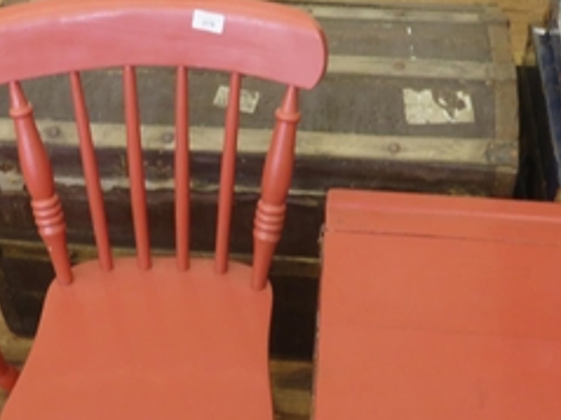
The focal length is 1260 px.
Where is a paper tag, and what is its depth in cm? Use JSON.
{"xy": [437, 106], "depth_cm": 190.1}
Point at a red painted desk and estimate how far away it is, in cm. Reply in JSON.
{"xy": [538, 364], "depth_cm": 153.0}
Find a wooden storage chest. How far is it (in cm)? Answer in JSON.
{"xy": [346, 137], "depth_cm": 186.4}
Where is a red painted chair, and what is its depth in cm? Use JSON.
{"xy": [149, 306], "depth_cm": 174.1}
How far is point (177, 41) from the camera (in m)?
1.604
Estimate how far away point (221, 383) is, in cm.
163.9
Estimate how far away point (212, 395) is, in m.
1.627
